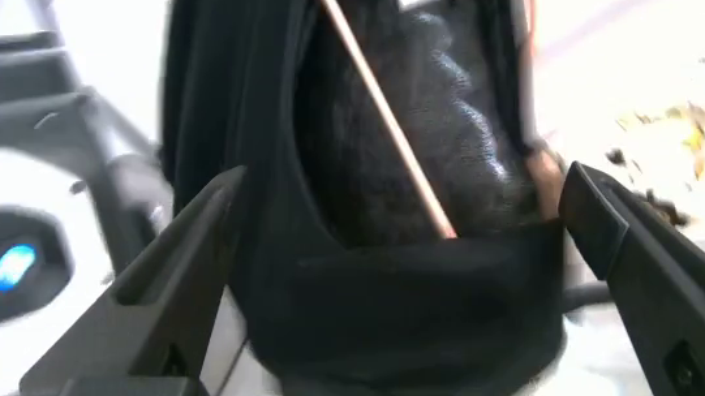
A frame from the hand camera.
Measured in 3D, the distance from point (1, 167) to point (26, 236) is 0.04 meters.
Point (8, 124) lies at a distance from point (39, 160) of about 0.04 meters.
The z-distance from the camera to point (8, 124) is 0.28 meters.
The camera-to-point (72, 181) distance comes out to 0.28 meters.
